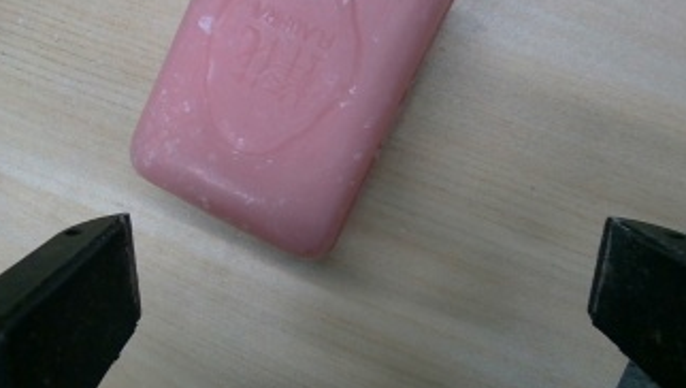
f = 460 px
depth from camera for the spot at column 190, row 26
(in centimeters) Roughly is fine. Return JSON.
Answer: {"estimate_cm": 10}
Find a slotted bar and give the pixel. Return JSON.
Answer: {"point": null}
What's the distance to the spot at column 646, row 186 from the camera position? (in centimeters) Roughly is fine. Return JSON.
Answer: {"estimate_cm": 12}
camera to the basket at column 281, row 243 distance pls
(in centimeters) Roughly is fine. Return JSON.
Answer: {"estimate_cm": null}
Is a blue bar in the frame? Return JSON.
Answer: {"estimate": false}
For this image, determine the depth of the pink soap bar at column 297, row 90. (in centimeters) Roughly is fine. Return JSON.
Answer: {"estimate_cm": 10}
